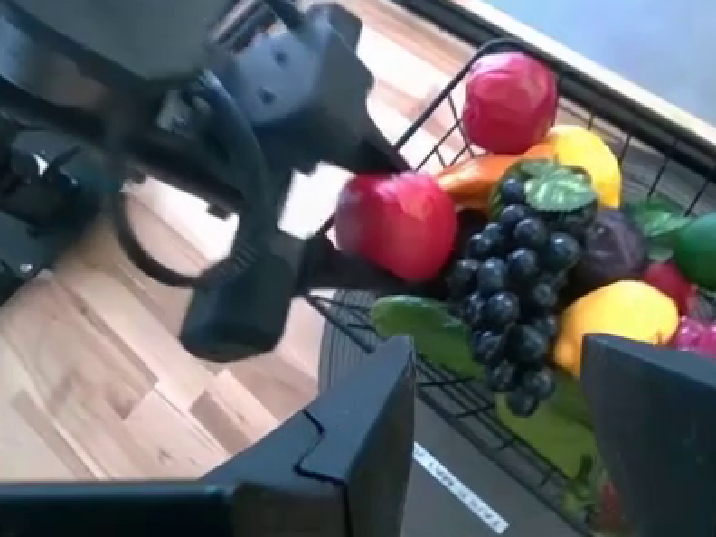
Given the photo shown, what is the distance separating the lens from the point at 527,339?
0.940 feet

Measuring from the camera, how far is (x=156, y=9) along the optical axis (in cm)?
20.6

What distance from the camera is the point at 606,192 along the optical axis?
36.0 centimetres

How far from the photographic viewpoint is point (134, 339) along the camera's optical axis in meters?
0.542

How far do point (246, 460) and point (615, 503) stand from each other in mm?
270

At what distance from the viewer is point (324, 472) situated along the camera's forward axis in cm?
6.0

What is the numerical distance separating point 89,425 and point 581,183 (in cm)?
44.3

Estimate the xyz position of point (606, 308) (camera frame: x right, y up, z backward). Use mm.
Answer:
(131, -21, -294)

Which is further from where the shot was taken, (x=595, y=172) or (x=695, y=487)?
(x=595, y=172)

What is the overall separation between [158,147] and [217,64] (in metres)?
0.047

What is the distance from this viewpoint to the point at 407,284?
0.351 m

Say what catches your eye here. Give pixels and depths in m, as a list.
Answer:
- red fruit [508,98]: 0.353 m

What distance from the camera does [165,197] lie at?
582 mm

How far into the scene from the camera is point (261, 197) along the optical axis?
270 mm

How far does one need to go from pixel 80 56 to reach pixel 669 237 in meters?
0.337

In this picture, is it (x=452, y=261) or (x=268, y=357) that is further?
(x=268, y=357)

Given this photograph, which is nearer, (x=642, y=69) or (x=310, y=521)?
(x=310, y=521)

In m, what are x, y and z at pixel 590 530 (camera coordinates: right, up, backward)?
(0.121, -0.137, -0.291)
